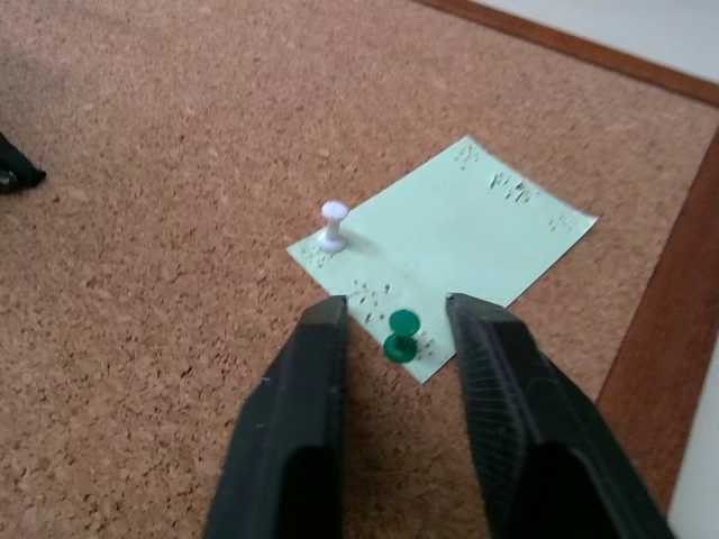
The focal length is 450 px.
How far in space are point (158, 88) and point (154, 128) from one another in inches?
1.02

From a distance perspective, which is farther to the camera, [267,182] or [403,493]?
[267,182]

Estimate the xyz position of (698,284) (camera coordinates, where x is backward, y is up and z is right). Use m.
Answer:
(-0.118, -0.004, 0.093)

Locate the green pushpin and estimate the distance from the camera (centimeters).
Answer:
(400, 336), 9.5 centimeters

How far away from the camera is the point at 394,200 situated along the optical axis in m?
0.134

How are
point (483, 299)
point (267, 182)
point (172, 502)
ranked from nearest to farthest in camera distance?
1. point (172, 502)
2. point (483, 299)
3. point (267, 182)

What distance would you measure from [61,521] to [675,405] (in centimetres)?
12.6

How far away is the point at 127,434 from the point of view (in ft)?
0.290

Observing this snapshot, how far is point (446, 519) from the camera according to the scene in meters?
0.082

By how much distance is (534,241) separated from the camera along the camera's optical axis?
4.99 inches

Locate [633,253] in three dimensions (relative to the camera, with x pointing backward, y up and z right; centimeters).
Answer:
(-12.6, 0.5, 8.0)

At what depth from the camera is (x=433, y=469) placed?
0.286 feet

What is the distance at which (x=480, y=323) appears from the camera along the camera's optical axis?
0.270 ft

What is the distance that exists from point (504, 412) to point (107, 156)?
138 millimetres

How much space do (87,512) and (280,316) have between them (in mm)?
53

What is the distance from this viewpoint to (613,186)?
14.4 cm

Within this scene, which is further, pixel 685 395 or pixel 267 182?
pixel 267 182

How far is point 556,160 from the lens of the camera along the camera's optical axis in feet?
0.496
